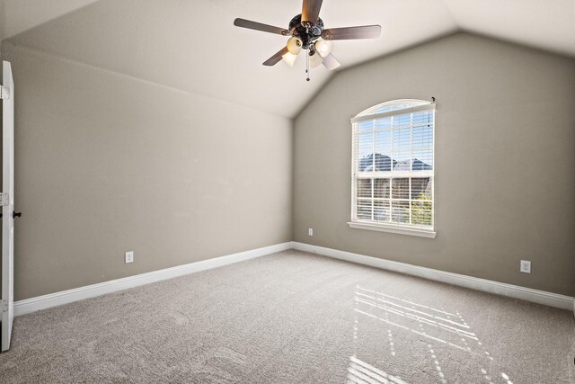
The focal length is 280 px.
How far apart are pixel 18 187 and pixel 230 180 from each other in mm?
2258

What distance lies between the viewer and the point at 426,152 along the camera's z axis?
3574 mm

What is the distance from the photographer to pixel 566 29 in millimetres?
2225

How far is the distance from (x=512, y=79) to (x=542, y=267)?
1908 millimetres

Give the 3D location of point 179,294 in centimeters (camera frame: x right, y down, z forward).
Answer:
(-113, 107, 296)

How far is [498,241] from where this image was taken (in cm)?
303

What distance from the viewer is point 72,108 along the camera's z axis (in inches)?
108

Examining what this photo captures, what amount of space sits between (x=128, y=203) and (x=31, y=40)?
166 cm

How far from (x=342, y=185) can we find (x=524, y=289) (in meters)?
2.43

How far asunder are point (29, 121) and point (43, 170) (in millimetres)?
435

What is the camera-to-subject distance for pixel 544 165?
276cm

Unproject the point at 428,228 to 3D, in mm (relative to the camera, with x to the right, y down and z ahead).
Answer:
(1761, 461, 3553)

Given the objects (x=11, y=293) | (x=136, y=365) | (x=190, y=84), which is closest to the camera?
(x=136, y=365)

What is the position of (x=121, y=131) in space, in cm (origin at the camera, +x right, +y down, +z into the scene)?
(-179, -65, 306)

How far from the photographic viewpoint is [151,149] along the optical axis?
3305 millimetres

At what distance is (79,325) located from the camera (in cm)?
229

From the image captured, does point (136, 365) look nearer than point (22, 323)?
Yes

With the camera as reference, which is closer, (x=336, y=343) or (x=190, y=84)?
(x=336, y=343)

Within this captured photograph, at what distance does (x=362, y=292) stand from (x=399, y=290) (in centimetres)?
42

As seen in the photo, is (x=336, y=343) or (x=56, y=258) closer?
(x=336, y=343)

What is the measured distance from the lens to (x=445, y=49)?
3373 millimetres

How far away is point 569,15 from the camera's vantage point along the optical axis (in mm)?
2043

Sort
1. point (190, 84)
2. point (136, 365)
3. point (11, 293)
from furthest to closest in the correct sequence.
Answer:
point (190, 84) > point (11, 293) > point (136, 365)
